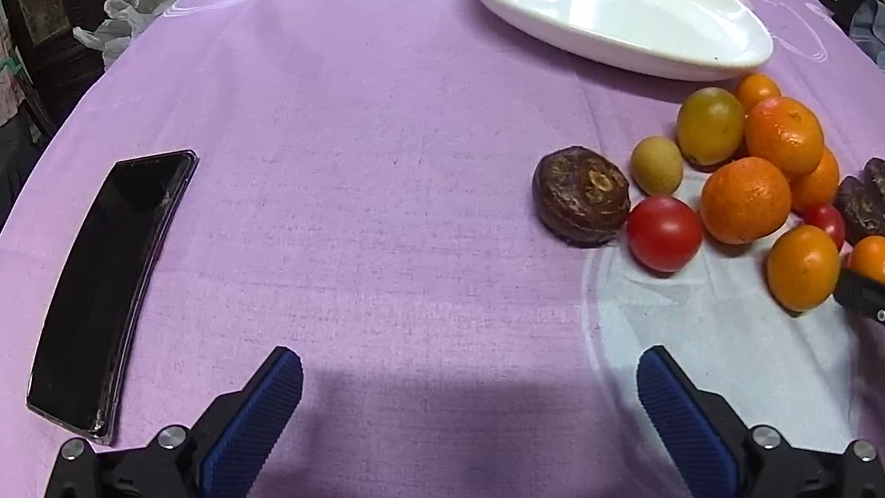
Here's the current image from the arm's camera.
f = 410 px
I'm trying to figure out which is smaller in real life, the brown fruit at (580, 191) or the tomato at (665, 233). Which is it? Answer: tomato
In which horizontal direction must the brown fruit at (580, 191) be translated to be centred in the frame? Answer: left
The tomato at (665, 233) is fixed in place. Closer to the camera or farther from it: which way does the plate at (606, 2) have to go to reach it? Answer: closer
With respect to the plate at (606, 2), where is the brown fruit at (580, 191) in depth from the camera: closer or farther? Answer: closer
